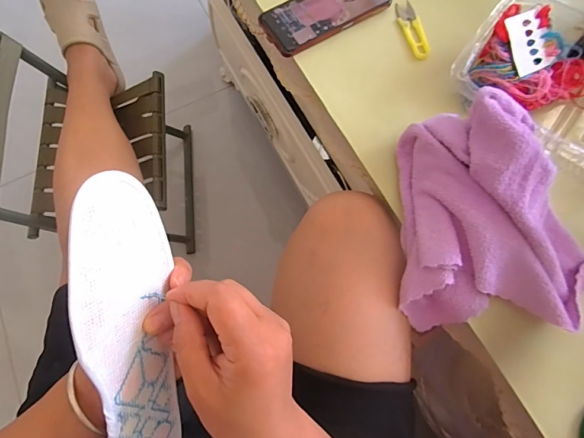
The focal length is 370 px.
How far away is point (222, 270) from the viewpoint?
1154 mm

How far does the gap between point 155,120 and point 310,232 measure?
0.437m

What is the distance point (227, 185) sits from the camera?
1.235 meters

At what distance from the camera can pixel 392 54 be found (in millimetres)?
476

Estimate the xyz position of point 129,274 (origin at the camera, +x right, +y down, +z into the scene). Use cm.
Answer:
(-10.7, 3.6, 23.2)

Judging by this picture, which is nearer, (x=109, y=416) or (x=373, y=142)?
(x=109, y=416)

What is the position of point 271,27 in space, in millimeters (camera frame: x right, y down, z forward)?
(-29, -249, 463)

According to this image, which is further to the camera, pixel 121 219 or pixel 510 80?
pixel 510 80

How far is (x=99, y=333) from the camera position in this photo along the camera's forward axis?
0.215 metres

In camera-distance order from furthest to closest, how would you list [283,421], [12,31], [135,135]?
[12,31] → [135,135] → [283,421]

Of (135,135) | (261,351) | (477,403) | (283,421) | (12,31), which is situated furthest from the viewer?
(12,31)

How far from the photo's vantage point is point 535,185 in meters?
0.357

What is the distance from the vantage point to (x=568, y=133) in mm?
448

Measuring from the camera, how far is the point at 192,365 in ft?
0.751

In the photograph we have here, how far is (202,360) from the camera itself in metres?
0.230

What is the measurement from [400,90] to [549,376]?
0.331m

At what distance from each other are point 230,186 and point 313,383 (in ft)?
3.061

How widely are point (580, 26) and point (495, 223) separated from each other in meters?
0.330

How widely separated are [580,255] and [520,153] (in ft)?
0.420

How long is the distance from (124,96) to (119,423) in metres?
0.646

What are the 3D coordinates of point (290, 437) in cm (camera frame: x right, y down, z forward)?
(-0.3, 14.0, 24.7)

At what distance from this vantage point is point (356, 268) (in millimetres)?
388

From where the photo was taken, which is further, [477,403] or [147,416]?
[477,403]
